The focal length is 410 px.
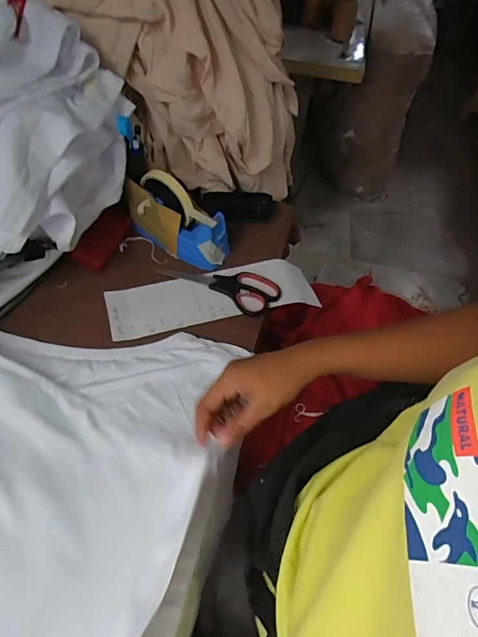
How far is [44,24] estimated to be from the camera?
44.2 cm

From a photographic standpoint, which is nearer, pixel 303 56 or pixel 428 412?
pixel 428 412

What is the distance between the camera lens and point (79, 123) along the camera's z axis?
1.504 ft

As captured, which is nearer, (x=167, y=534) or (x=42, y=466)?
(x=167, y=534)

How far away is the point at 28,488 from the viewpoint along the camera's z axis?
403mm

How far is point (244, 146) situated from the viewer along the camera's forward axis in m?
0.587

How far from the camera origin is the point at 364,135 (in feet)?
5.275

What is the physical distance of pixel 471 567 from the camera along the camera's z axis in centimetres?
16.6

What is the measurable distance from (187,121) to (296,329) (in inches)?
17.51

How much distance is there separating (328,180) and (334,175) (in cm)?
3.0

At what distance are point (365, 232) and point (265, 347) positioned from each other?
1106 mm

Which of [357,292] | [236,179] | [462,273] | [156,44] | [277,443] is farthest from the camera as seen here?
[462,273]

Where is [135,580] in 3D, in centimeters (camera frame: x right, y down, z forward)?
(-8.8, 22.3, 34.4)

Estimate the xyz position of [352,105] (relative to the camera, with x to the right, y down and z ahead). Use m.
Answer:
(0.408, -0.764, 1.457)

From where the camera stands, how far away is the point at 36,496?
39.9 cm

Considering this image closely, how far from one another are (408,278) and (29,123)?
1531mm

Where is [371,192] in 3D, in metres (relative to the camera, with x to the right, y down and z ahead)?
(0.604, -0.574, 1.851)

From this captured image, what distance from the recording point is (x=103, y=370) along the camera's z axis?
0.495 metres

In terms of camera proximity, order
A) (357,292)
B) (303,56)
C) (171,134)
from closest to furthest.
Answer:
(171,134), (357,292), (303,56)

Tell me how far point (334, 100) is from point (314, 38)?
0.308 m

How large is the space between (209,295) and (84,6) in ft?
1.215

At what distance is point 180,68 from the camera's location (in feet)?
1.685

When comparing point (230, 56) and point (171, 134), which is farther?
point (171, 134)
